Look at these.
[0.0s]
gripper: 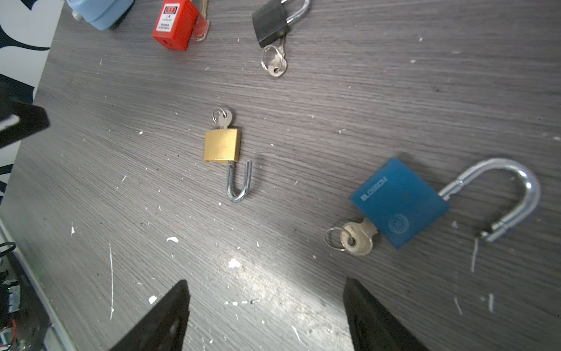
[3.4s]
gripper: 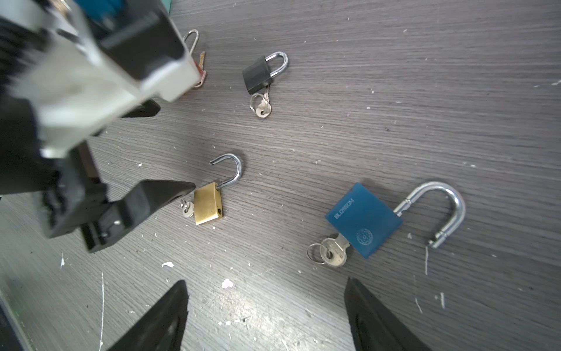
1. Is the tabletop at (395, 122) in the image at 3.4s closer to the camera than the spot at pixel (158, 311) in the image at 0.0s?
no
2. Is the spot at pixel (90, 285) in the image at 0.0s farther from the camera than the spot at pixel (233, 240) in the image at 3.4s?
yes
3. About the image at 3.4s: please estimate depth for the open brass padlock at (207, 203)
196 millimetres
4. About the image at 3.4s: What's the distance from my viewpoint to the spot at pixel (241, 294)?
170 millimetres
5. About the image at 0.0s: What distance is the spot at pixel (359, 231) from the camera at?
123 millimetres
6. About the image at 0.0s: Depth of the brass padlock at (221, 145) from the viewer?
176 millimetres
